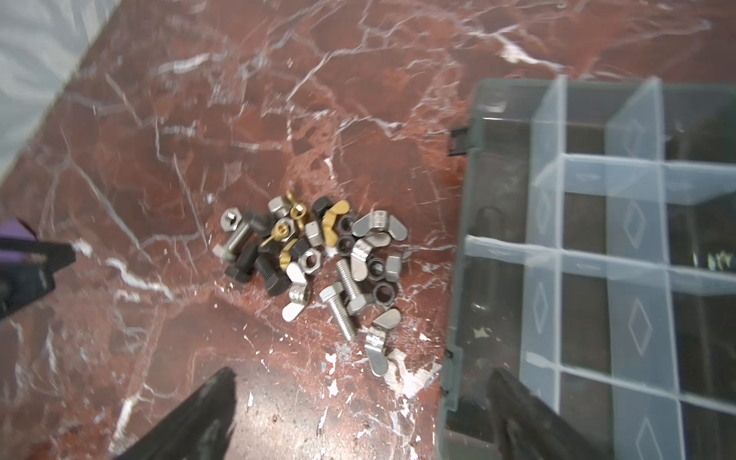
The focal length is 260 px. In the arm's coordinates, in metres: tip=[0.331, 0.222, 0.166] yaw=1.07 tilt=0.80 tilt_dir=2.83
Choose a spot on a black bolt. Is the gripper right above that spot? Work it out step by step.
Black bolt: pixel (277, 281)
Spot straight below the gripper: (395, 344)
Error right in the image ~ -0.111 m
Error up in the image ~ 0.053 m
Image right, in the arm's axes = (cos(yaw), sin(yaw)) = (cos(1.07), sin(1.07)) = (0.480, 0.877)
Image up, in the arm's axes = (-sin(yaw), cos(yaw)) = (-0.877, 0.480)
Move = error right * image right + error up * image up = -0.111 * (0.480, 0.877) + 0.053 * (-0.877, 0.480) = (-0.100, -0.072) m
New position = tip + move = (0.331, 0.222) + (-0.100, -0.072) = (0.231, 0.150) m
Distance to move = sqrt((-0.100)**2 + (-0.072)**2) = 0.123 m
Lined up (within 0.02 m)? 0.123 >= 0.02, so no
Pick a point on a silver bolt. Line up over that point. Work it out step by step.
Silver bolt: pixel (331, 293)
Spot straight below the gripper: (395, 344)
Error right in the image ~ -0.056 m
Error up in the image ~ 0.042 m
Image right, in the arm's axes = (cos(yaw), sin(yaw)) = (cos(1.07), sin(1.07)) = (0.480, 0.877)
Image up, in the arm's axes = (-sin(yaw), cos(yaw)) = (-0.877, 0.480)
Move = error right * image right + error up * image up = -0.056 * (0.480, 0.877) + 0.042 * (-0.877, 0.480) = (-0.064, -0.029) m
New position = tip + move = (0.331, 0.222) + (-0.064, -0.029) = (0.267, 0.193) m
Distance to move = sqrt((-0.064)**2 + (-0.029)**2) = 0.070 m
Lined up already (within 0.02 m)? 0.070 >= 0.02, so no
